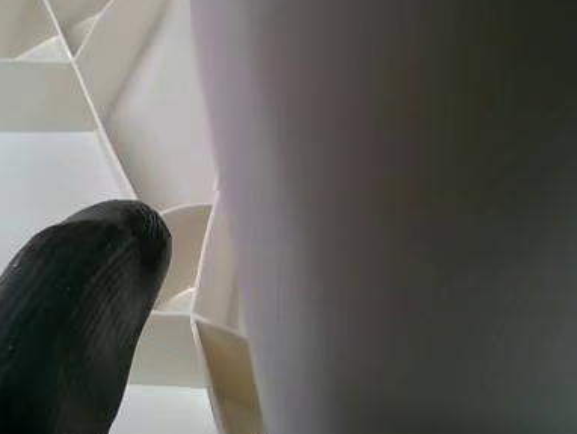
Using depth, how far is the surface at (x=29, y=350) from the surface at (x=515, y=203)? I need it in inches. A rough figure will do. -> 2
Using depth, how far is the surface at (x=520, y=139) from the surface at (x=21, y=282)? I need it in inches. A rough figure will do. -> 2
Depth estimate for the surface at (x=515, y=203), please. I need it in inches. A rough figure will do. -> 2
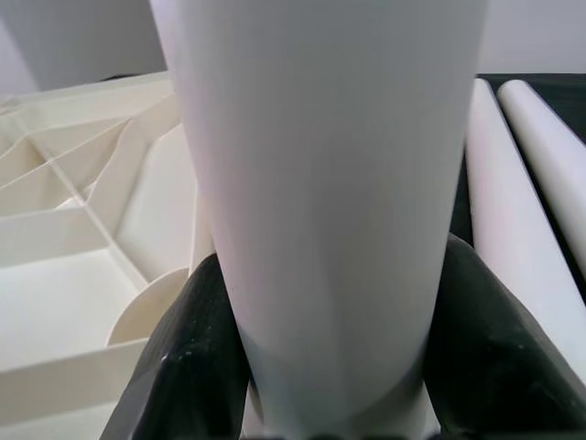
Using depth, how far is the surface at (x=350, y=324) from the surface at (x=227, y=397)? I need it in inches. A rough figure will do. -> 1
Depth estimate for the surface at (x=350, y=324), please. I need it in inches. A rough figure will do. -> 2
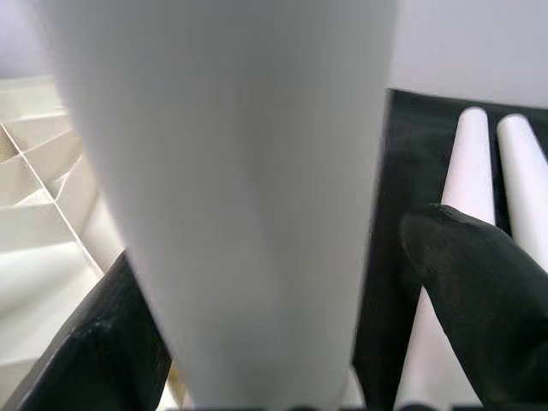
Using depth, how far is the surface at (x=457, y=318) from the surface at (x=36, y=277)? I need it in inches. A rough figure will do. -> 10
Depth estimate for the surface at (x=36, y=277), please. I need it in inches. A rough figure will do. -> 9
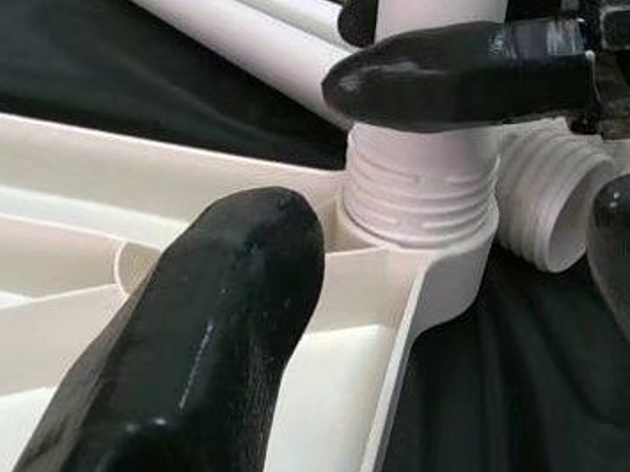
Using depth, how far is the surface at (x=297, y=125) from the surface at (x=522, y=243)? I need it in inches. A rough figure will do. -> 6
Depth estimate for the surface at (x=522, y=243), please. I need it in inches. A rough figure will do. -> 11
